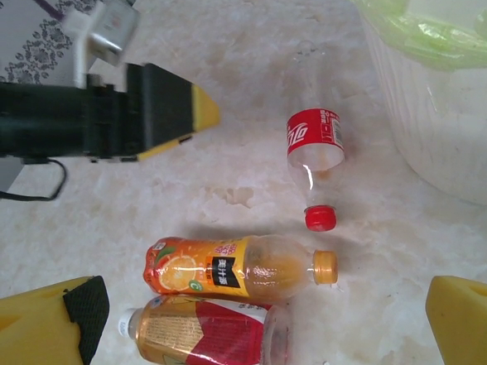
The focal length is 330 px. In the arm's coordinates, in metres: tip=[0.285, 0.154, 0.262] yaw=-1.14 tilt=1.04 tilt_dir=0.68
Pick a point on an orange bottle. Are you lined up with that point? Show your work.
Orange bottle: pixel (232, 267)
Going straight down, the gripper lands at: (374, 338)
Offset right in the picture ~ -0.113 m
Offset up in the picture ~ 0.061 m
Picture right, in the arm's axes = (cos(yaw), sin(yaw)) = (cos(-1.14), sin(-1.14)) = (0.418, -0.909)
Picture up, in the arm's axes = (-sin(yaw), cos(yaw)) = (0.909, 0.418)
Move = offset right * picture right + offset up * picture up = -0.113 * (0.418, -0.909) + 0.061 * (0.909, 0.418) = (0.008, 0.128) m
New position = tip + move = (0.285, 0.154) + (0.008, 0.128) = (0.293, 0.282) m
Distance to move = sqrt(0.008**2 + 0.128**2) = 0.128 m
Lined up (within 0.02 m)? 0.128 >= 0.02, so no
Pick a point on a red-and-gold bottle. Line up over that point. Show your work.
Red-and-gold bottle: pixel (207, 332)
Going straight down, the gripper lands at: (374, 338)
Offset right in the picture ~ -0.134 m
Offset up in the picture ~ 0.005 m
Picture right, in the arm's axes = (cos(yaw), sin(yaw)) = (cos(-1.14), sin(-1.14)) = (0.418, -0.909)
Picture up, in the arm's axes = (-sin(yaw), cos(yaw)) = (0.909, 0.418)
Move = offset right * picture right + offset up * picture up = -0.134 * (0.418, -0.909) + 0.005 * (0.909, 0.418) = (-0.051, 0.124) m
New position = tip + move = (0.285, 0.154) + (-0.051, 0.124) = (0.234, 0.278) m
Distance to move = sqrt((-0.051)**2 + 0.124**2) = 0.134 m
Lined up already (within 0.02 m)? 0.134 >= 0.02, so no
